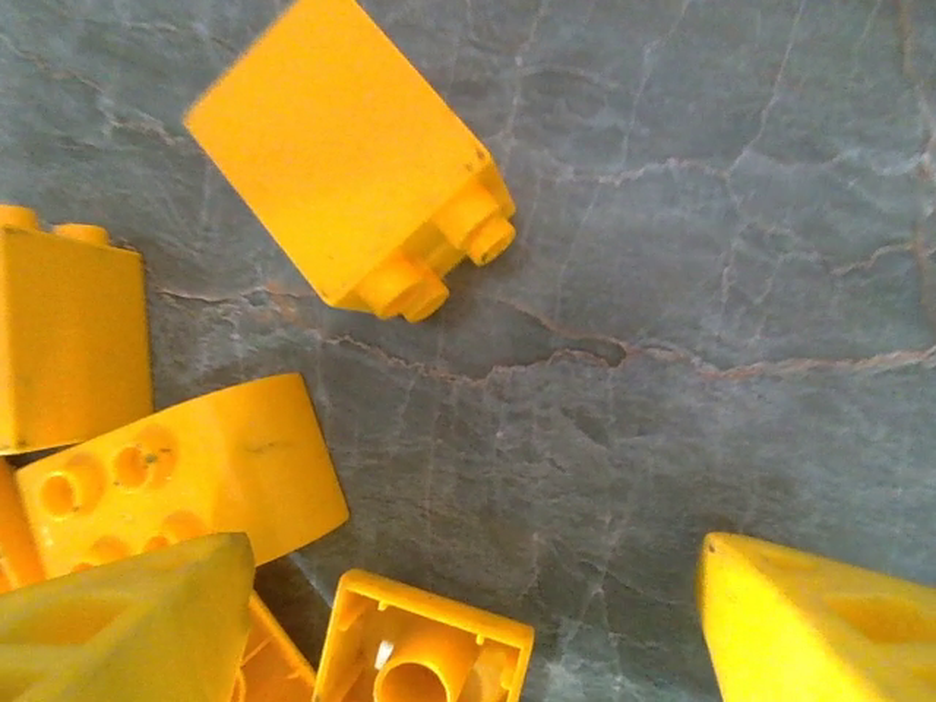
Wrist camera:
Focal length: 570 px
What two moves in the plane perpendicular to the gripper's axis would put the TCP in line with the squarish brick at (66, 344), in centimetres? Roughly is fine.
Left 7 cm, then up 3 cm.
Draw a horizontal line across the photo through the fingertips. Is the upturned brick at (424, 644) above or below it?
Below.
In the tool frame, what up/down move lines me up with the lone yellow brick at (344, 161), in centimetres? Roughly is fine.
Up 6 cm.
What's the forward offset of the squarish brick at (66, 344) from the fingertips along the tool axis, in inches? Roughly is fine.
About 1 in.
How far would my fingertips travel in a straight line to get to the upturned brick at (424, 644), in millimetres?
About 22 mm.
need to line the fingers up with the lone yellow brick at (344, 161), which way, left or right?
Left.
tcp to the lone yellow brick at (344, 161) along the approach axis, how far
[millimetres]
About 17 mm.
